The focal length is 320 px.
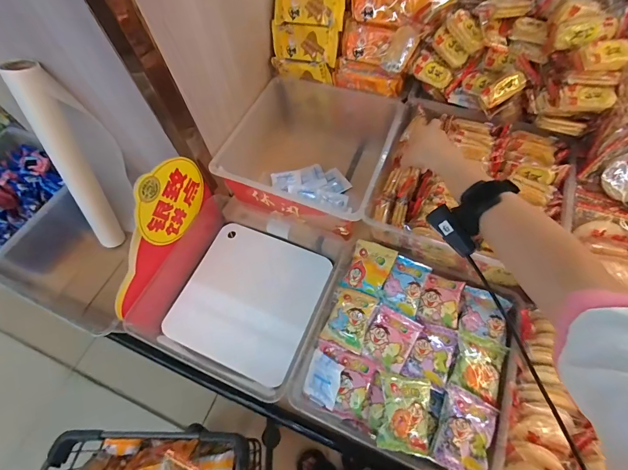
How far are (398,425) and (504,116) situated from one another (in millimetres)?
554

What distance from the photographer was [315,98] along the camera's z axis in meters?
0.729

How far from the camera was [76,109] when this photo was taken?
560mm

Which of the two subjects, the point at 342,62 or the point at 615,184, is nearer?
the point at 615,184

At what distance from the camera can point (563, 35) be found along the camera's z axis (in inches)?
19.79

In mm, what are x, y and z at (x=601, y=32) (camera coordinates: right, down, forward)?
(438, -309, 488)

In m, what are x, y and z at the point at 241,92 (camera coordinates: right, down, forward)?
(-0.145, -0.285, 0.641)

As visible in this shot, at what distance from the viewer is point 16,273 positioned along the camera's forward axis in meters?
0.669

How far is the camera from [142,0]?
39.1 cm

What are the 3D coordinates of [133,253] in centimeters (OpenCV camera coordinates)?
(-29.4, 2.9, 52.0)

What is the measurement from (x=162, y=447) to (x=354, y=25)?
0.915 metres

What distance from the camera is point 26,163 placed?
2.573 feet

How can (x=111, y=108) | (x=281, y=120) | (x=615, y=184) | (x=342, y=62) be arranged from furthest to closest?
(x=281, y=120)
(x=342, y=62)
(x=111, y=108)
(x=615, y=184)

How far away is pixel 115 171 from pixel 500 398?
0.822m

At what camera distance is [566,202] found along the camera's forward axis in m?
0.502

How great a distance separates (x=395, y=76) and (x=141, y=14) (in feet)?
1.395

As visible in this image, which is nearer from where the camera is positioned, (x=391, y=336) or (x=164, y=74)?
(x=164, y=74)

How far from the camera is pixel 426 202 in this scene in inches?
20.30

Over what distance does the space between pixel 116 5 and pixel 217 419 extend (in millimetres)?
1277

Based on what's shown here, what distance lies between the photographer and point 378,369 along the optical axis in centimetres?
49.7

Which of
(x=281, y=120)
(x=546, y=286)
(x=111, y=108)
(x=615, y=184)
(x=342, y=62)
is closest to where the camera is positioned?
(x=546, y=286)

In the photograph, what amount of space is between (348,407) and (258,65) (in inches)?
25.99
